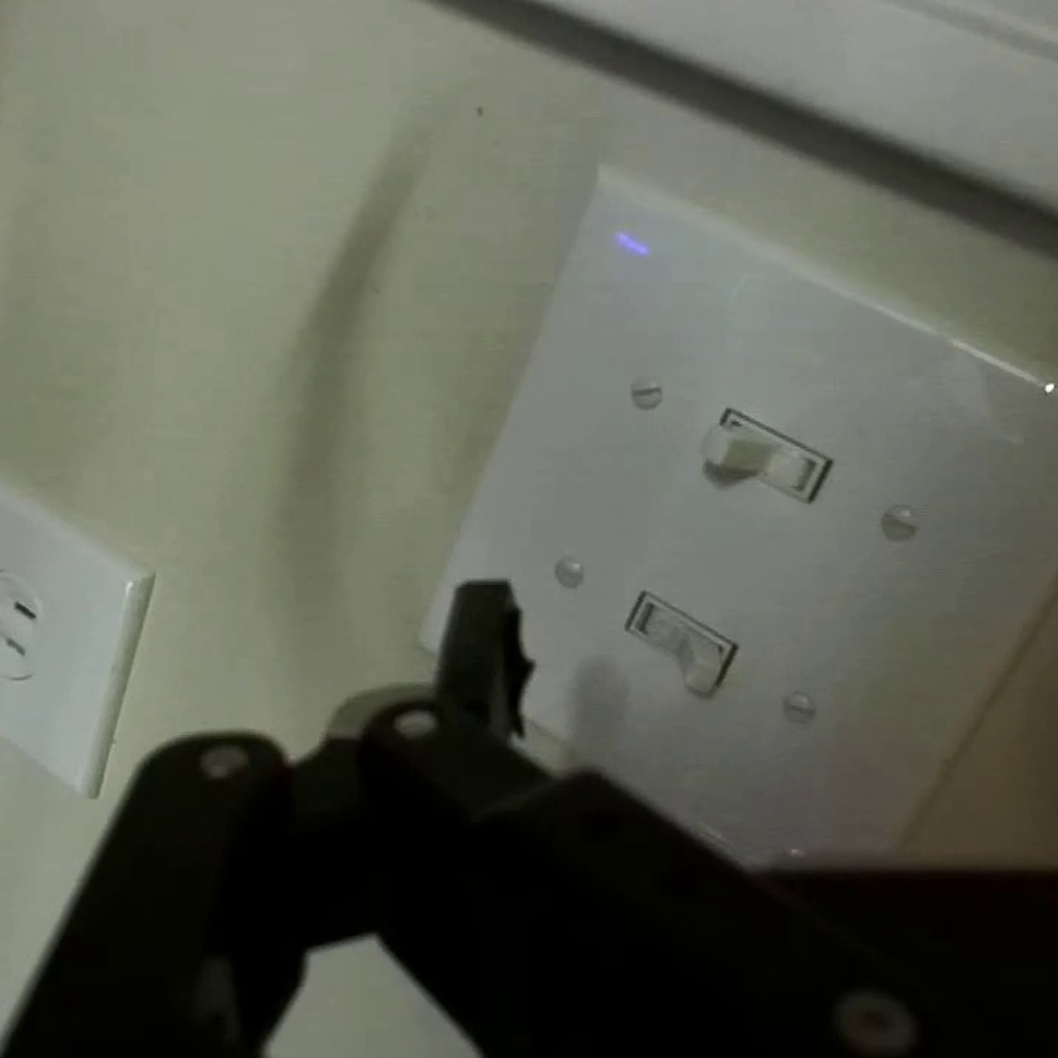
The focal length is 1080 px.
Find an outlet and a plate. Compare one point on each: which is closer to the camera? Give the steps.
Outlet: pixel (59, 617), depth ≈ 31.8 cm
Plate: pixel (794, 554), depth ≈ 22.7 cm
Compare the depths: 22.7 < 31.8
Closer to the camera: plate
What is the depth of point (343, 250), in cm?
26.1
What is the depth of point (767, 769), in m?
0.238
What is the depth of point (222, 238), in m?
0.275
